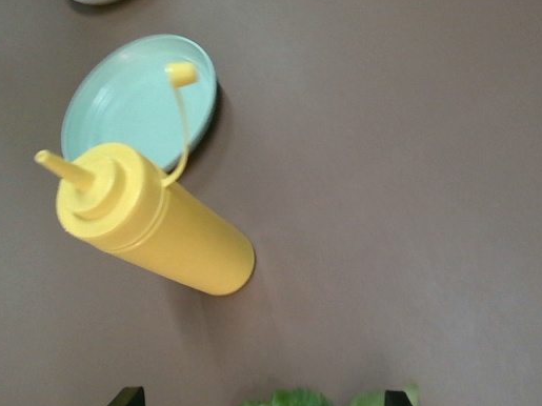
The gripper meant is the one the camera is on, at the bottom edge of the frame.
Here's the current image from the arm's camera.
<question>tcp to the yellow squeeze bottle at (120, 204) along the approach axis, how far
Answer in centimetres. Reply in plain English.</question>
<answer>The yellow squeeze bottle at (120, 204) lies ahead of the gripper tips, along the gripper axis, by 7.0 cm.</answer>
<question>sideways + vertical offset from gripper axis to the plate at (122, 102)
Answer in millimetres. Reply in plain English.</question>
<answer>To line the gripper up with the plate at (122, 102) in its own frame, it should move 193 mm left and 199 mm up.</answer>
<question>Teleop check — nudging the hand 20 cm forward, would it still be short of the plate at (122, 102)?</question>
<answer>Yes.</answer>
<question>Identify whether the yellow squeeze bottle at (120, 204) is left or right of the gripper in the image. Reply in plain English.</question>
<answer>The yellow squeeze bottle at (120, 204) lies to the gripper's left.</answer>
